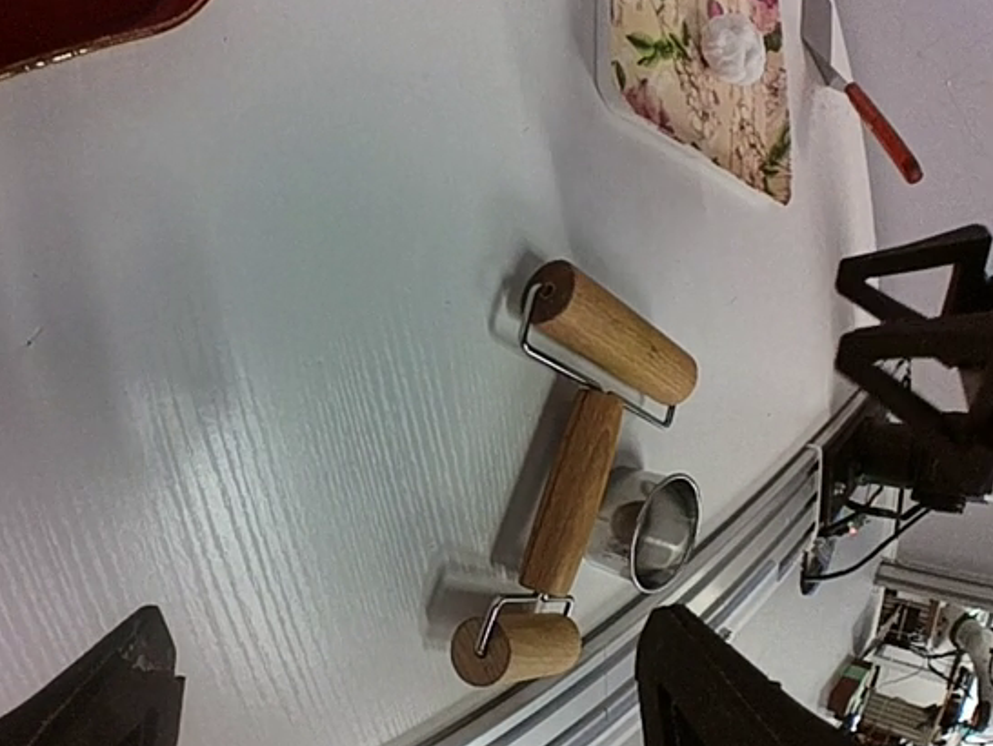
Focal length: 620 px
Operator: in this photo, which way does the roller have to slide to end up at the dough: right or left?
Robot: Right.
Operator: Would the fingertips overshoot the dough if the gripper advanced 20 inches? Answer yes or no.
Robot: Yes.
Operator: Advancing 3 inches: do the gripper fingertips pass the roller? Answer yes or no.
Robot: No.
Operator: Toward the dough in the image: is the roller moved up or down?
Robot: Up.
